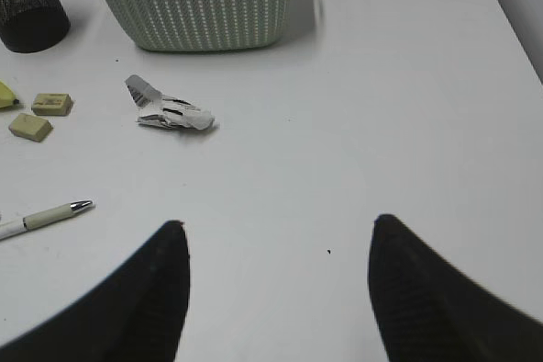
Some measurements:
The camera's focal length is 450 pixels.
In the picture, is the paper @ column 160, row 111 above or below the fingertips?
above
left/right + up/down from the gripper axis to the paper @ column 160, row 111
4.3 in to the left, then 2.7 in down
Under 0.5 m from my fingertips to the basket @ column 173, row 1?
yes
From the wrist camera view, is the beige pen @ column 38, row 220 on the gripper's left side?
yes
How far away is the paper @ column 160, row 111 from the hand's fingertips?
13.7 in
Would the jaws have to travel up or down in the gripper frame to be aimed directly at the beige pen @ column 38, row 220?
down
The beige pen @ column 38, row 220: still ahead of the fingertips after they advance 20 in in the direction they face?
no
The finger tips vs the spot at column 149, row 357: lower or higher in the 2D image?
higher
